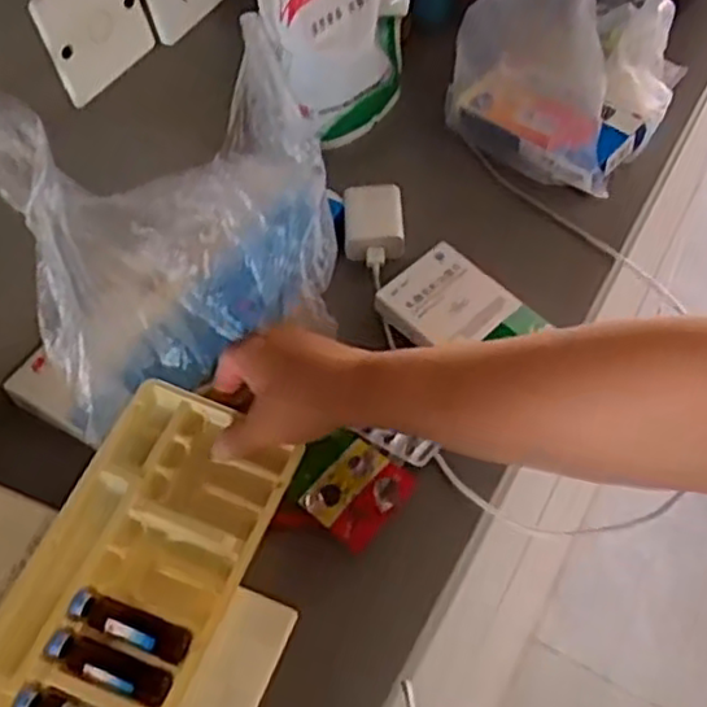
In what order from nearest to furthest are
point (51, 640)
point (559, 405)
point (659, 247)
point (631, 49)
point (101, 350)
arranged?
point (559, 405), point (51, 640), point (101, 350), point (631, 49), point (659, 247)

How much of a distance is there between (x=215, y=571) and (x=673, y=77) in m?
0.577

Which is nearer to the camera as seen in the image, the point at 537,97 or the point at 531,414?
the point at 531,414

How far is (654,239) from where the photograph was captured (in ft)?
3.329

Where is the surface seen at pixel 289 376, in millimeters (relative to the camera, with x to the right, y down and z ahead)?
(-35, 12, 463)

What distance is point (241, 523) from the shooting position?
1.662 ft

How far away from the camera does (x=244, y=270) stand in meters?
0.548

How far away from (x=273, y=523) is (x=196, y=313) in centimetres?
14.8

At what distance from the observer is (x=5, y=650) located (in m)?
0.468

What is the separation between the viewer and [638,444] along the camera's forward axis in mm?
394

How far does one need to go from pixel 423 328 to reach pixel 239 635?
22.6 centimetres

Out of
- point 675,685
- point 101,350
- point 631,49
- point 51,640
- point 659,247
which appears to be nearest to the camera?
point 51,640

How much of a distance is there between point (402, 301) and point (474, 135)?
0.209 m

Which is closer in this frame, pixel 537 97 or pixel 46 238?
pixel 46 238

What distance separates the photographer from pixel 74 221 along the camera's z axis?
516 mm

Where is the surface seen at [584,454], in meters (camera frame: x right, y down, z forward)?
(0.116, 0.050, 0.411)

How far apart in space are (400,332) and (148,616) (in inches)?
9.64

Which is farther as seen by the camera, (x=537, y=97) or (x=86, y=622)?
(x=537, y=97)

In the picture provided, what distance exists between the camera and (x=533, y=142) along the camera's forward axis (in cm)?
65.6

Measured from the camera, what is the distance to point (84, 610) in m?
0.476

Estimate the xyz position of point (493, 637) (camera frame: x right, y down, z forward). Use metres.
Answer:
(0.223, 0.445, 1.320)

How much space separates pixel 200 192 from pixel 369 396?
0.601ft

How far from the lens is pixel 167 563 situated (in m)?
0.491
